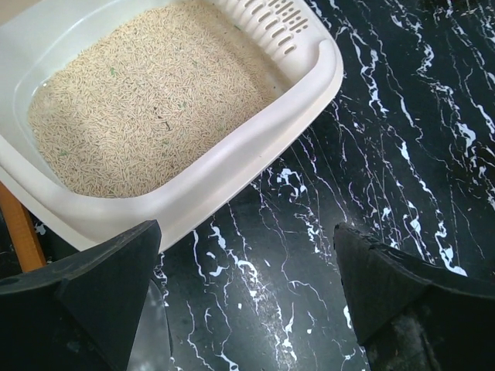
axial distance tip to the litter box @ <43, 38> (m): 0.262
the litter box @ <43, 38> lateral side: left
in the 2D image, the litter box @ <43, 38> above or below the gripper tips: above
